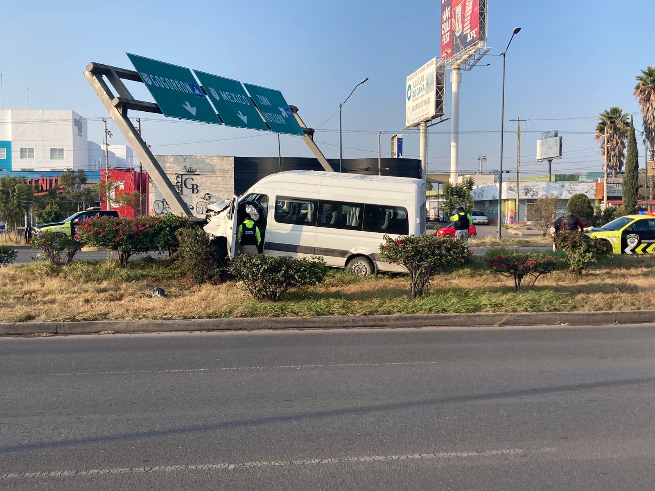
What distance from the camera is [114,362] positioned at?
6996 millimetres

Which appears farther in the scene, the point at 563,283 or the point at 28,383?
the point at 563,283

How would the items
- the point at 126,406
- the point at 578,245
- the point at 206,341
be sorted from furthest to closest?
the point at 578,245 → the point at 206,341 → the point at 126,406

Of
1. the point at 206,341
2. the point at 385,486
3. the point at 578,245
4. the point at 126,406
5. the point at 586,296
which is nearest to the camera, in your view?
the point at 385,486

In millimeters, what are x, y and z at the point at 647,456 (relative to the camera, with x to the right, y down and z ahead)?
(2441, 1613, 4133)

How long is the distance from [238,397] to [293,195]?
347 inches

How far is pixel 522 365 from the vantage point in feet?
22.3

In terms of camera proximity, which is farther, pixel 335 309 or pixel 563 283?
pixel 563 283

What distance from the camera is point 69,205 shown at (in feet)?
128

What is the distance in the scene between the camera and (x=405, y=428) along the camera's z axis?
4.69 metres

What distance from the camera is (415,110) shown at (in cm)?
4997

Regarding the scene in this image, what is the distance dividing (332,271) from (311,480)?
31.5 ft

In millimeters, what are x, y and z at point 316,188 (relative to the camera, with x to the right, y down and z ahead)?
(-277, -1467, 13820)

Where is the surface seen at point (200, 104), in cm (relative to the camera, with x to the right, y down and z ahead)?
(-452, -501, 1931)

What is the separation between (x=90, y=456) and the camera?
4.13m

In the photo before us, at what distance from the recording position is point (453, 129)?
4791 cm

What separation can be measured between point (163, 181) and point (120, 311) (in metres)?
7.07

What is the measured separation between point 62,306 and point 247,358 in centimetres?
459

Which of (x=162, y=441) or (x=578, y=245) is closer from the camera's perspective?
(x=162, y=441)

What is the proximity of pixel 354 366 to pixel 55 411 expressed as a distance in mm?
3343

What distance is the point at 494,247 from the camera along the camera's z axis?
24.4 meters

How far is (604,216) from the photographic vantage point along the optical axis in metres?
35.3

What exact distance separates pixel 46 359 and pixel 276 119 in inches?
670
